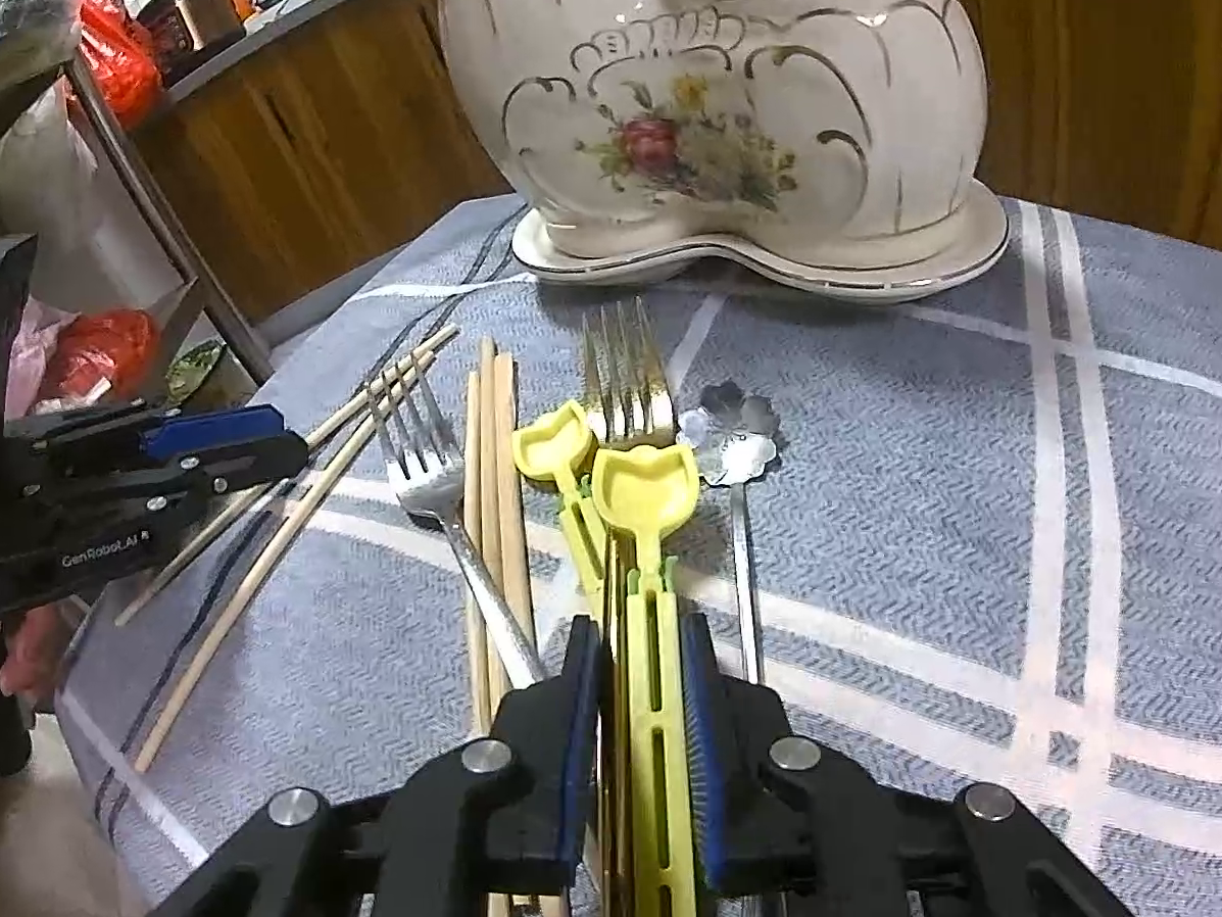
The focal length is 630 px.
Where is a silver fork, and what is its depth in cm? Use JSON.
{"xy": [428, 469], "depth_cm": 19.4}
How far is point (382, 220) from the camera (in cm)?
139.0
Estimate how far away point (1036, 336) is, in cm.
16.2
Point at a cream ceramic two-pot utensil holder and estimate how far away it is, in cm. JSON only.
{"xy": [701, 90], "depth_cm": 14.4}
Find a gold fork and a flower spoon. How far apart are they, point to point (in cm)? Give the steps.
Gold fork: at (630, 386), depth: about 17.7 cm
Flower spoon: at (737, 433), depth: about 16.8 cm
Offset in the image plane: about 3.2 cm
Depth offset = 17.7 - 16.8 = 0.9 cm
Distance = sqrt(offset in the image plane^2 + depth offset^2) = sqrt(3.2^2 + 0.9^2) = 3.3 cm
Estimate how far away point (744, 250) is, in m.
0.19
